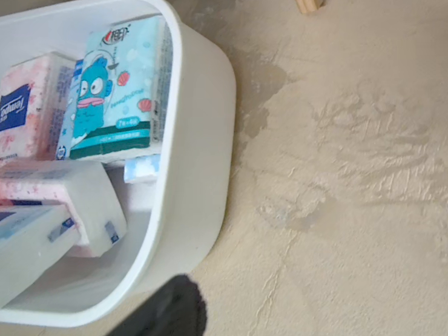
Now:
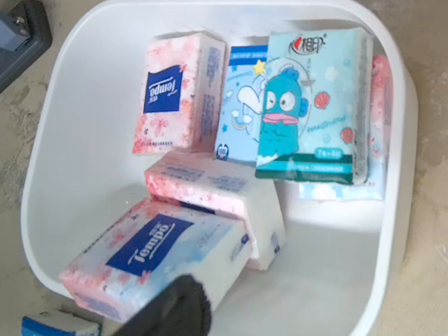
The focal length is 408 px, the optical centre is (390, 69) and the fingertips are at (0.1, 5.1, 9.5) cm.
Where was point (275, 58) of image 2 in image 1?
[90, 52]
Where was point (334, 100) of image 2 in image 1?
[133, 76]
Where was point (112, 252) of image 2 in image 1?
out of view
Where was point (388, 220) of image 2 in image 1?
[165, 164]
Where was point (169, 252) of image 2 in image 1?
out of view
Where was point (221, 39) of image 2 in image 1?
[72, 58]
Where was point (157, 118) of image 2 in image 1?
[5, 135]
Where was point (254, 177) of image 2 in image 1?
[74, 161]
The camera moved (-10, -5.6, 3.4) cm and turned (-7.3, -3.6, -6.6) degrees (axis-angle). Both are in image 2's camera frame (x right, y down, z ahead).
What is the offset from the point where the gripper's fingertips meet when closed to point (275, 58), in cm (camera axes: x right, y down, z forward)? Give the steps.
Same point in image 1: (90, 52)
Lens distortion: small
Corrected for the turn = (90, 52) rotated by (7.3, 3.6, 6.6) degrees = (129, -31)
Shift in x = 129 - 275 = -146 px
Pixels from centre = 129 - 390 = -261 px
Depth = (focal length × move right - pixels from centre × move ahead) / shift = (408 × (-10) - (-261) × 3.4) / (-146) = (-4080 - (-887.4)) / (-146) = -3192.6 / (-146) = 21.9 cm
Right of the camera = (x - centre x) × depth / focal length = (275 - 390) × 21.9 / 408 = -6.2 cm
Down from the camera = (y - centre y) × depth / focal length = (58 - 69) × 21.9 / 408 = -0.6 cm
Offset = (right, down, depth) - fingertips = (-6.2, -0.6, 21.9) - (0.1, 5.1, 9.5) = (-6.3, -5.7, 12.4) cm
Between the fingers? no
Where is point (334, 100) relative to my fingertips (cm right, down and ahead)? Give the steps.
Same point in image 1: (133, 76)
Lens distortion: small
Corrected for the turn = (133, 76) rotated by (7.3, 3.6, 6.6) degrees = (169, -3)
Shift in x = 169 - 334 = -165 px
Pixels from centre = 169 - 390 = -221 px
Depth = (focal length × move right - pixels from centre × move ahead) / shift = (408 × (-10) - (-221) × 3.4) / (-165) = (-4080 - (-751.4)) / (-165) = -3328.6 / (-165) = 20.2 cm
Right of the camera = (x - centre x) × depth / focal length = (334 - 390) × 20.2 / 408 = -2.8 cm
Down from the camera = (y - centre y) × depth / focal length = (100 - 69) × 20.2 / 408 = 1.5 cm
Offset = (right, down, depth) - fingertips = (-2.8, 1.5, 20.2) - (0.1, 5.1, 9.5) = (-2.9, -3.6, 10.7) cm
Between the fingers? no
